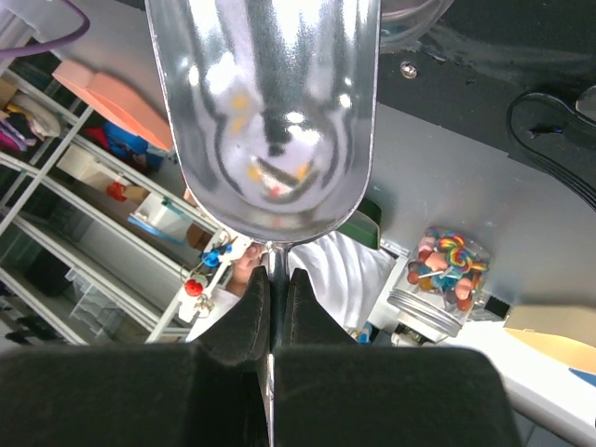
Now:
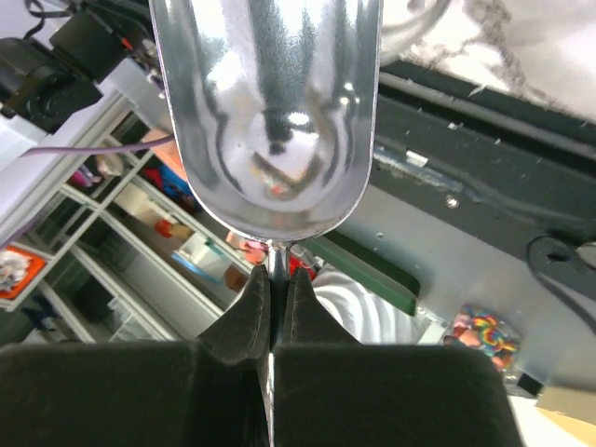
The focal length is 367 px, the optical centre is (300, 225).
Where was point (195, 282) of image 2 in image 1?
[156, 245]
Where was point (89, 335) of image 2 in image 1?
[48, 310]
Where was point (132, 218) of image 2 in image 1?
[80, 183]
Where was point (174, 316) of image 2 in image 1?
[138, 281]
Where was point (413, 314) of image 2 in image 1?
[375, 247]
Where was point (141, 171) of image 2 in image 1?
[82, 130]
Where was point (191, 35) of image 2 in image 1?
moved
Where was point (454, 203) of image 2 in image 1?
[412, 70]
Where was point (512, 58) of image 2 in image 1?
out of view
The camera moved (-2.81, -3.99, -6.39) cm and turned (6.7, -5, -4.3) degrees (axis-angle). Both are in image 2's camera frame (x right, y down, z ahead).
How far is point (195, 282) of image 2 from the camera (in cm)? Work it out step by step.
Same point in image 1: (156, 245)
Lens distortion: small
Without the rotation = (156, 245) rotated by (-6.7, 5, 4.3) degrees = (188, 278)
Disparity in x = 188 - 195 = -7 px, too small to triangulate
Depth by eye ≈ 227.5 cm
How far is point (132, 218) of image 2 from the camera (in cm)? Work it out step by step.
Same point in image 1: (80, 183)
Lens distortion: small
Without the rotation = (80, 183) rotated by (-6.7, 5, 4.3) degrees = (125, 213)
Disparity in x = 125 - 132 = -7 px, too small to triangulate
Depth by eye ≈ 269.6 cm
